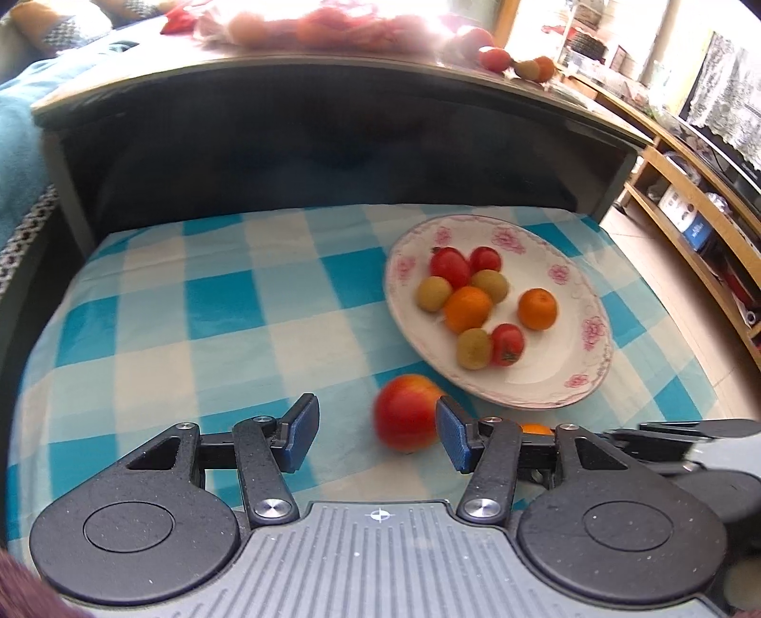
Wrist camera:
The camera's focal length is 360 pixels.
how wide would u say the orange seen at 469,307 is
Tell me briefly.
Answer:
3.4 cm, roughly.
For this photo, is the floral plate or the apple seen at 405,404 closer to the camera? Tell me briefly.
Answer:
The apple, I think.
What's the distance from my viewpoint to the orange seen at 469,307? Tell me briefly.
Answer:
It's roughly 22.8 cm from the lens.
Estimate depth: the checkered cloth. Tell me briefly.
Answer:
It's about 22.3 cm away.
